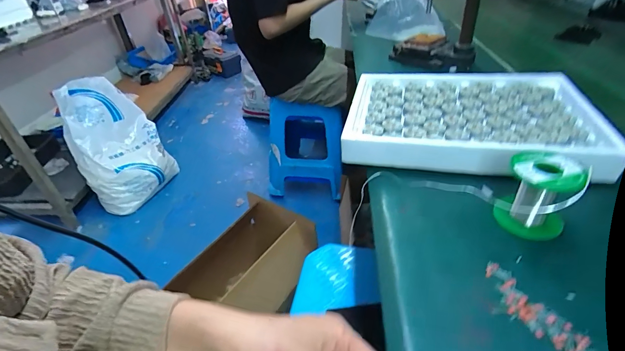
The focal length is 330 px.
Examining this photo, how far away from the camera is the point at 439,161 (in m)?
0.44

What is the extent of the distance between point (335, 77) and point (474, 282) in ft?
3.29

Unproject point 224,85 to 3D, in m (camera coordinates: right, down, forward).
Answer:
(-0.753, -0.774, 2.793)

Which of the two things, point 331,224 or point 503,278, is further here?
point 331,224

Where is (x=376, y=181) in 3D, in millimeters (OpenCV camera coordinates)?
(89, 9, 454)

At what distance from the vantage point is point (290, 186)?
1.58m

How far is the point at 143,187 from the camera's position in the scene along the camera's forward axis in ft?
4.97

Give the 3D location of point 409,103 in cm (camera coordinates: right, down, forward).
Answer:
(16.3, -12.1, 54.7)

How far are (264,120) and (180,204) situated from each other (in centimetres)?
82.2

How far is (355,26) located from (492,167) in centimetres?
104.1

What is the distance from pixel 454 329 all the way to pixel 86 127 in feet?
5.38

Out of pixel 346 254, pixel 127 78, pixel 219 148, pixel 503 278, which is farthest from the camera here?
pixel 127 78

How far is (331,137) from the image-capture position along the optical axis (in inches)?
52.55

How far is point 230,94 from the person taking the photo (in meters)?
2.61

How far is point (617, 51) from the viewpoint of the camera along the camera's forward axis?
76.1 cm

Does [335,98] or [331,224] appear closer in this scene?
[335,98]

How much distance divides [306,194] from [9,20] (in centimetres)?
141.9

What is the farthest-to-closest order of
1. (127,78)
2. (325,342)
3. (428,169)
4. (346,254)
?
(127,78) → (346,254) → (428,169) → (325,342)

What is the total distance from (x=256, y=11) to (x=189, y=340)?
3.316ft

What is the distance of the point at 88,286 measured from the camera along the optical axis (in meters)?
0.29

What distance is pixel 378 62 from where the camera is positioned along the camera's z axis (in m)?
1.13

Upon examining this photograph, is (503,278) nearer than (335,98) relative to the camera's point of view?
Yes

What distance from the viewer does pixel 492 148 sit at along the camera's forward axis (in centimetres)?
41.4
